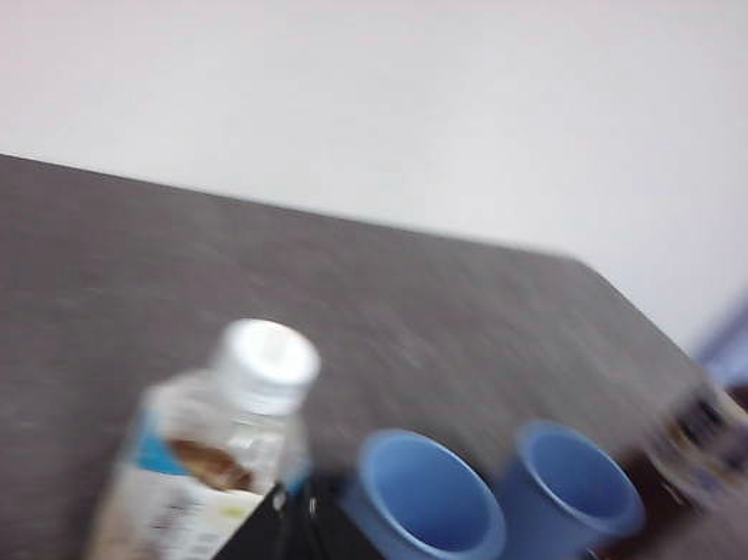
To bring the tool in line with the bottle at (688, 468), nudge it right.
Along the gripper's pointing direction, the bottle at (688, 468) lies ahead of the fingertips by 0.28 metres.
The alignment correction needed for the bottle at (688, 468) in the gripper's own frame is 0.26 metres right and 0.16 metres down.
